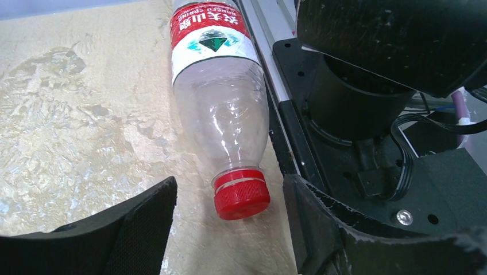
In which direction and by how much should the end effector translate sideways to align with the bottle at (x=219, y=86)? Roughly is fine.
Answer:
left: 1 cm
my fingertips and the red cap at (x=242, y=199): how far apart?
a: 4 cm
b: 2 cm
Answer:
b: 2 cm
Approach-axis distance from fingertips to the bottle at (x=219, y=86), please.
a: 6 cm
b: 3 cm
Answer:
a: 6 cm
